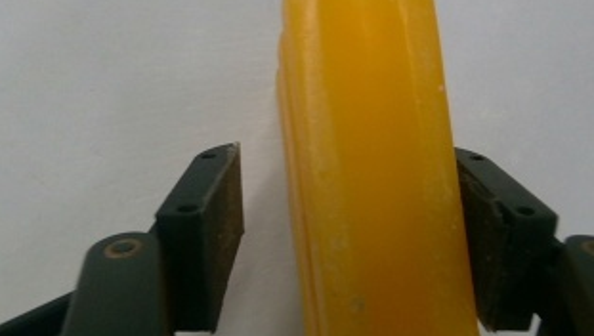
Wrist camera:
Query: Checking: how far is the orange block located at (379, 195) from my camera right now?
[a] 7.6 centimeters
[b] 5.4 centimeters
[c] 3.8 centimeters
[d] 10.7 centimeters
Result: a
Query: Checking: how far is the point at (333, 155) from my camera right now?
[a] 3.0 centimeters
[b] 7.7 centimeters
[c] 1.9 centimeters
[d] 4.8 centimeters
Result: b
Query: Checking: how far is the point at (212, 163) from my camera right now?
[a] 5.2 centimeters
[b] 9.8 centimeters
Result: b
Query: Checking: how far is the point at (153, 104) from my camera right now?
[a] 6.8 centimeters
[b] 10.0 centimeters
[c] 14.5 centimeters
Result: c
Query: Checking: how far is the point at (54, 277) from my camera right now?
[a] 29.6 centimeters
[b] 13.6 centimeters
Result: b
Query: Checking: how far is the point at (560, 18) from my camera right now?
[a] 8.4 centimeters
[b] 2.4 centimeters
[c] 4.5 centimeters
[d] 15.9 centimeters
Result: d
